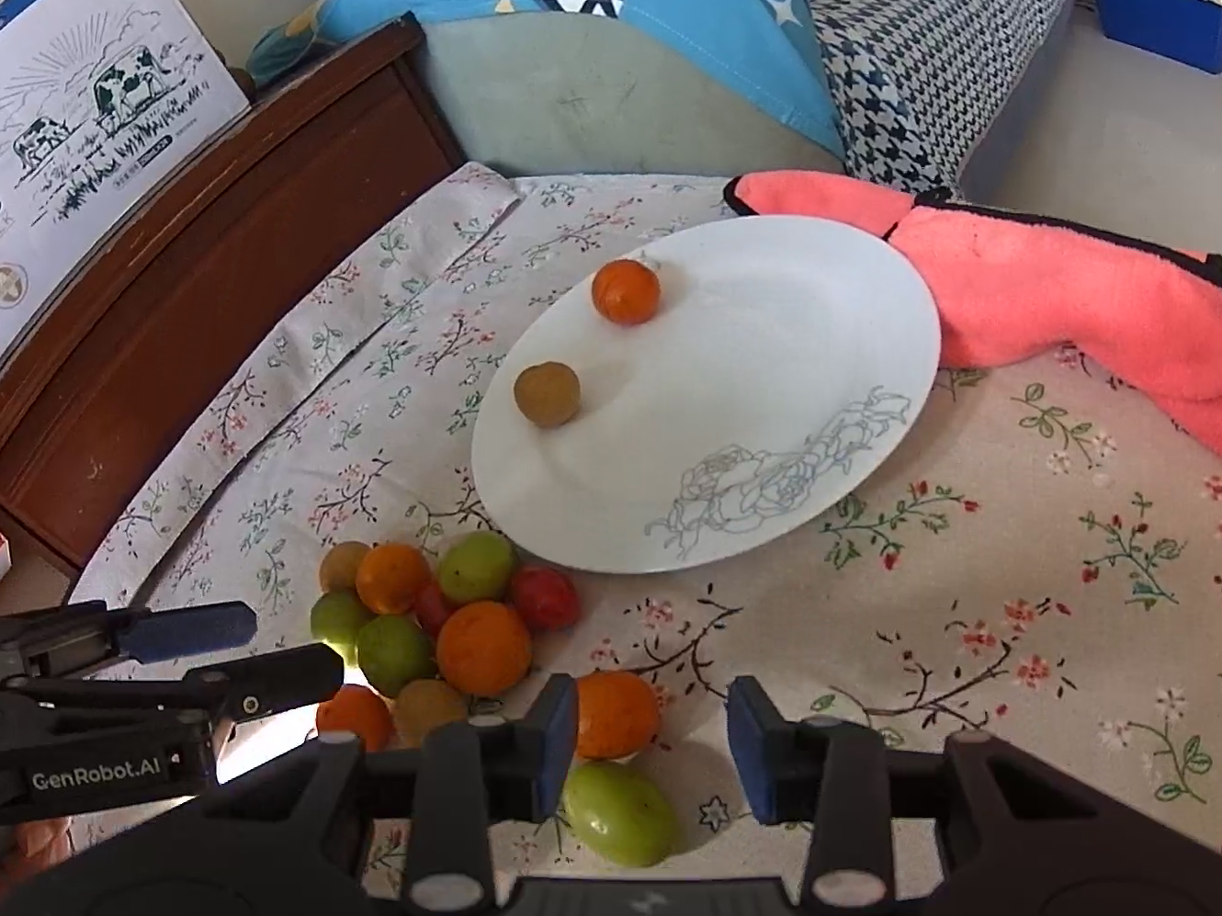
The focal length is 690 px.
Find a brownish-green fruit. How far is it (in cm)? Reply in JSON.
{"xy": [545, 391], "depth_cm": 28.7}
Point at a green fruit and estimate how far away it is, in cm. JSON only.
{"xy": [621, 814], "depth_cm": 17.6}
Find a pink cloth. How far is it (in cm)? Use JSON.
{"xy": [1161, 344], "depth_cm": 18.6}
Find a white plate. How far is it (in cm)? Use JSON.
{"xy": [747, 353], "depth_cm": 28.2}
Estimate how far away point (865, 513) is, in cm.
22.9
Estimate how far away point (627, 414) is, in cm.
28.9
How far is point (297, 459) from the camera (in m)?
0.379
